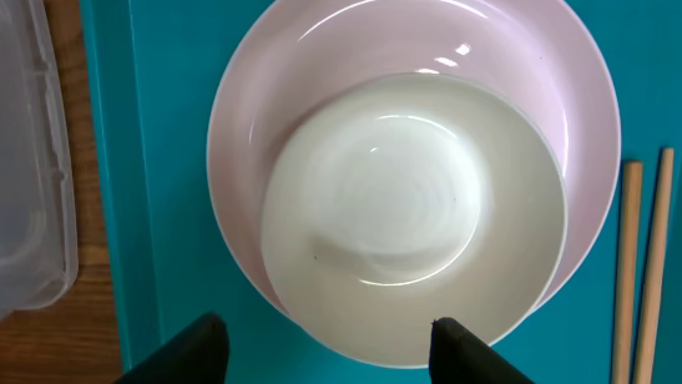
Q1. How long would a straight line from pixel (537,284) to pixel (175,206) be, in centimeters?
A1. around 17.3 cm

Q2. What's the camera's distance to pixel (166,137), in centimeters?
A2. around 20.1 cm

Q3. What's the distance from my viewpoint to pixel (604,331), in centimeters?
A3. around 22.4 cm

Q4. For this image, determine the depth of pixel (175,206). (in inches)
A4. around 8.2 in

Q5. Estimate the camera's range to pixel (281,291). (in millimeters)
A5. around 165 mm

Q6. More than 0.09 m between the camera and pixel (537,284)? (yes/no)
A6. yes

